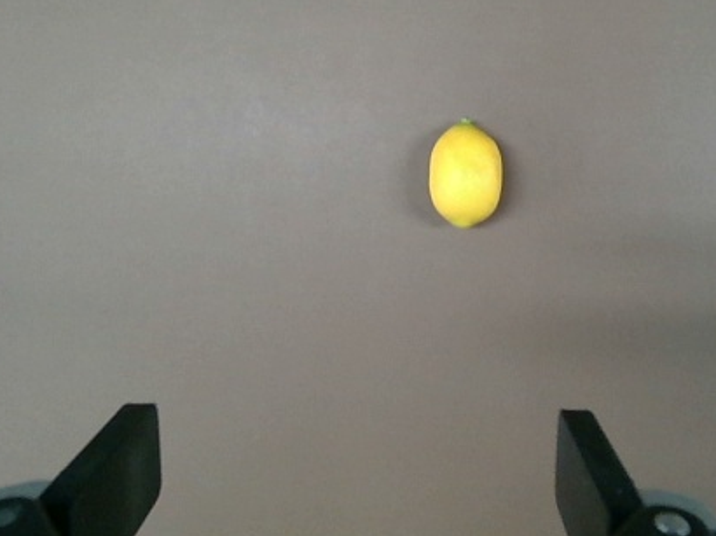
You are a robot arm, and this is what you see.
The lemon @ (463, 175) sits 40.6 centimeters from the gripper's fingertips.
